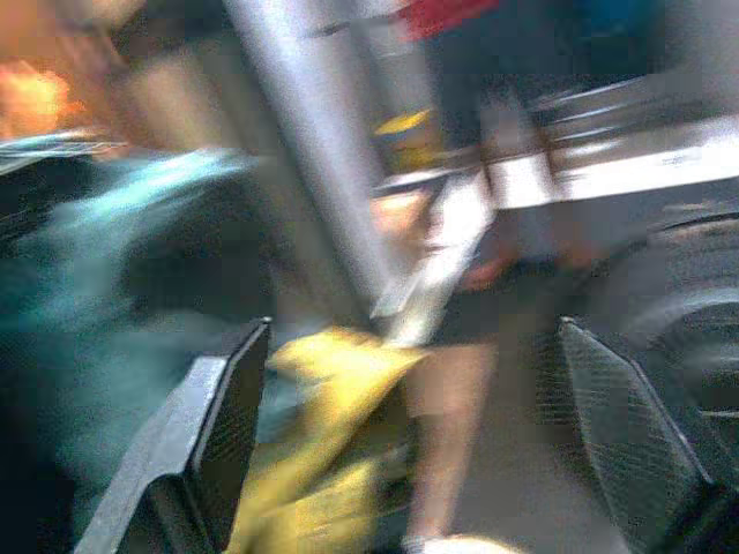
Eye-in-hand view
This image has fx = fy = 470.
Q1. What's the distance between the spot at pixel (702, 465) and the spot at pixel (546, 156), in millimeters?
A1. 1223 mm

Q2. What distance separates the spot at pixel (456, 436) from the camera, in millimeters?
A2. 984 mm

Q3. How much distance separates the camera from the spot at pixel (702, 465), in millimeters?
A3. 66 mm

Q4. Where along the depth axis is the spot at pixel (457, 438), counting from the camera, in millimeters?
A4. 983 mm

